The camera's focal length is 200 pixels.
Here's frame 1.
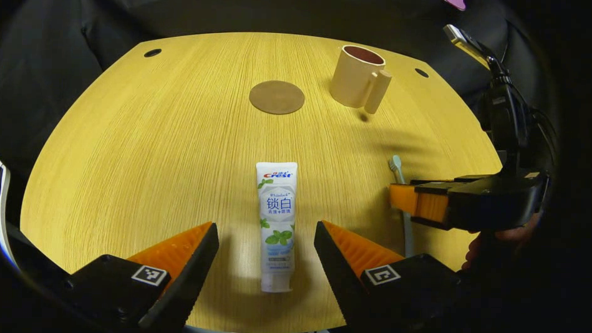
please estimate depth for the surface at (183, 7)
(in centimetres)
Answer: 31.9 cm
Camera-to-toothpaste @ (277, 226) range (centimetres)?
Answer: 17.2 cm
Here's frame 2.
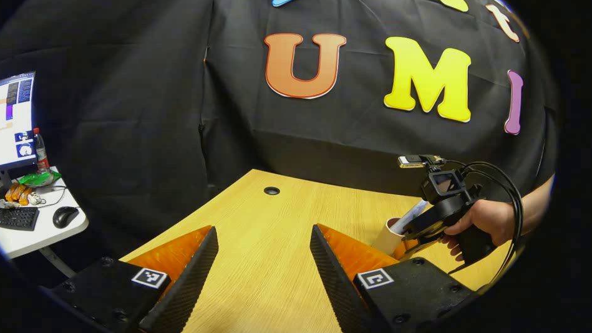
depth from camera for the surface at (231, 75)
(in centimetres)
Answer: 61.9 cm
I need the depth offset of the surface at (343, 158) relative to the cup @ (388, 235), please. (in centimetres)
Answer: 32.8 cm
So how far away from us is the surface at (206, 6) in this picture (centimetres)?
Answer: 49.1 cm
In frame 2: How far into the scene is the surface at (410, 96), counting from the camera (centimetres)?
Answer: 56.2 cm
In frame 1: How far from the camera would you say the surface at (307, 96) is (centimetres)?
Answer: 31.0 cm
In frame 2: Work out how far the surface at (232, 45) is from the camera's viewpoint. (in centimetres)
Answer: 58.6 cm
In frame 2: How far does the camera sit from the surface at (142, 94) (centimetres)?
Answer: 44.6 cm
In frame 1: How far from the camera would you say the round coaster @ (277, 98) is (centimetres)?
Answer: 29.2 cm
